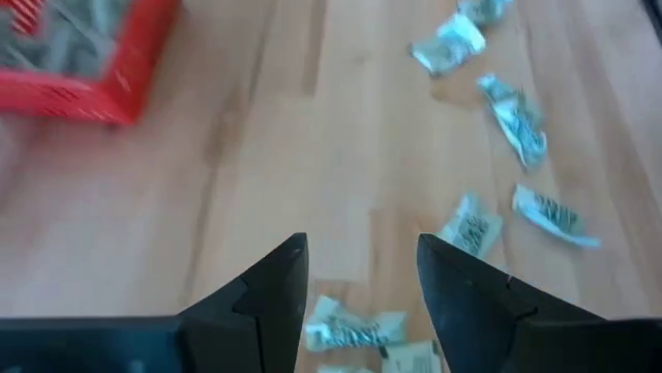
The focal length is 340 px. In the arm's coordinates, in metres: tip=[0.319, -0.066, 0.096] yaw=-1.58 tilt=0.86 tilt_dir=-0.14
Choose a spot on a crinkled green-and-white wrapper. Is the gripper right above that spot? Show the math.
Crinkled green-and-white wrapper: pixel (548, 213)
Where the gripper would land: (328, 299)
Offset right in the picture ≈ 0.141 m
Offset up in the picture ≈ 0.053 m
Picture right, in the arm's axes = (cos(yaw), sin(yaw)) = (cos(-1.58), sin(-1.58)) = (-0.009, -1.000)
Picture up, in the arm's axes = (-sin(yaw), cos(yaw)) = (1.000, -0.009)
Move = offset right × picture right + offset up × picture up = 0.141 × (-0.009, -1.000) + 0.053 × (1.000, -0.009) = (0.052, -0.141) m
Target = tip + move = (0.319, -0.066) + (0.052, -0.141) = (0.371, -0.207) m
Length of the move = √(0.052² + (-0.141)²) = 0.150 m
Lined up (within 0.02 m)? 0.150 ≥ 0.02, so no
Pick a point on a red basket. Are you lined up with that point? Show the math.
Red basket: pixel (104, 99)
Where the gripper would land: (328, 299)
Offset right in the picture ≈ -0.127 m
Offset up in the picture ≈ 0.090 m
Picture right, in the arm's axes = (cos(yaw), sin(yaw)) = (cos(-1.58), sin(-1.58)) = (-0.009, -1.000)
Picture up, in the arm's axes = (-sin(yaw), cos(yaw)) = (1.000, -0.009)
Move = offset right × picture right + offset up × picture up = -0.127 × (-0.009, -1.000) + 0.090 × (1.000, -0.009) = (0.091, 0.126) m
Target = tip + move = (0.319, -0.066) + (0.091, 0.126) = (0.410, 0.060) m
Length of the move = √(0.091² + 0.126²) = 0.155 m
Lined up (within 0.02 m)? 0.155 ≥ 0.02, so no
